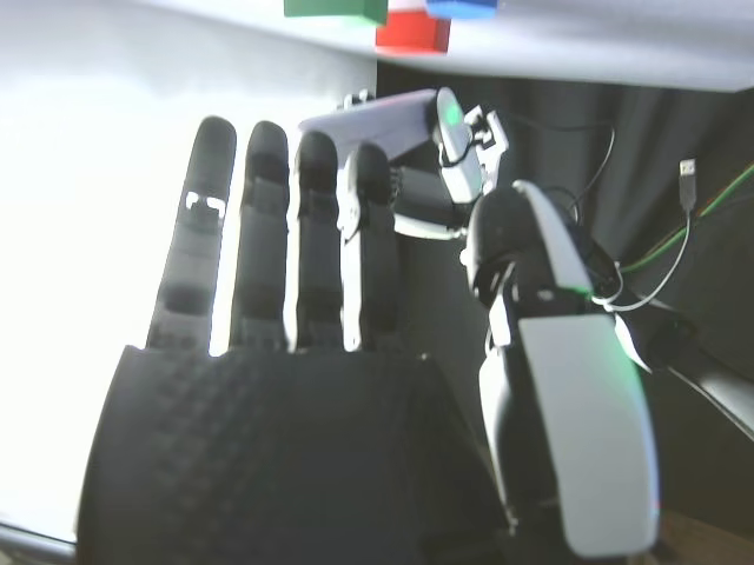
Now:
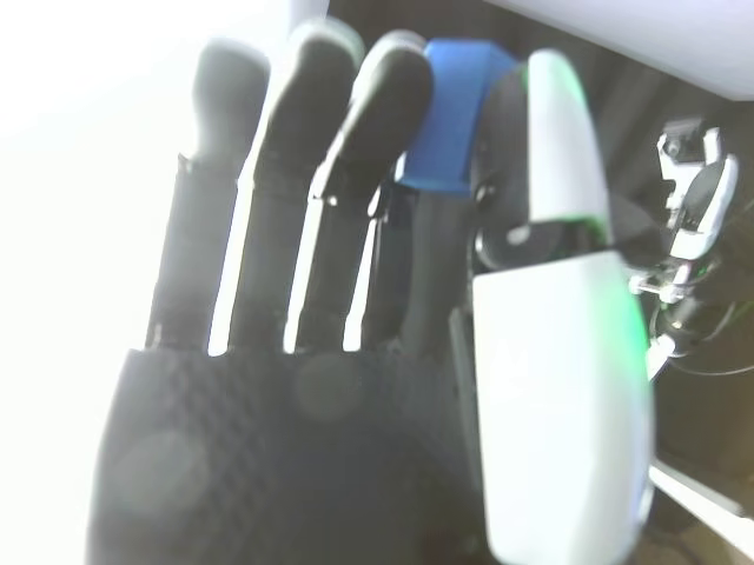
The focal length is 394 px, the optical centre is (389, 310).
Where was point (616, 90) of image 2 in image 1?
[621, 108]
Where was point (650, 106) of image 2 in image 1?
[656, 113]
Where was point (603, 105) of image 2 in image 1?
[614, 123]
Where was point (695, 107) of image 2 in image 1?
[698, 104]
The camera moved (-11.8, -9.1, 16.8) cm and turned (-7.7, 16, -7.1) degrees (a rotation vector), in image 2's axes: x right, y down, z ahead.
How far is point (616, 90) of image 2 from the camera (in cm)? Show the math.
Same point in image 1: (621, 108)
Lens distortion: small
With the camera's turn undone = (621, 108) rotated by (7.7, -16, 7.1) degrees = (526, 90)
Disparity in x = 526 − 616 = -90 px
Pixels from centre = 526 − 389 = 137 px
Depth = (focal length × move right − pixels from centre × move ahead) / disparity = (394 × (-11.8) − 137 × 16.8) / (-90) = (-4649.2 − 2301.6) / (-90) = -6950.8 / (-90) = 77.2 cm
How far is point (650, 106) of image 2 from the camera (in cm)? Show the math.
Same point in image 1: (656, 113)
Lens distortion: too large to triangulate
Depth ≈ 76.4 cm
